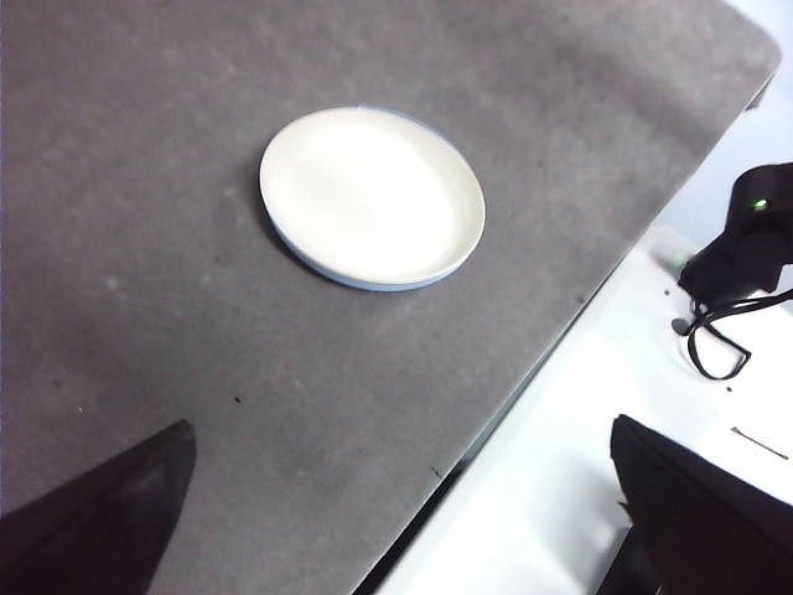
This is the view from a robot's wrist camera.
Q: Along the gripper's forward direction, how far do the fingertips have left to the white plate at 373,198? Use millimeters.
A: 417 mm.
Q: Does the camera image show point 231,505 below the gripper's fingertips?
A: Yes.
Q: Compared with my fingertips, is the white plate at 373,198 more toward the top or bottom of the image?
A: Top.
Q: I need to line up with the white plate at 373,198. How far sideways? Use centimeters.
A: Left: 3.1 cm.
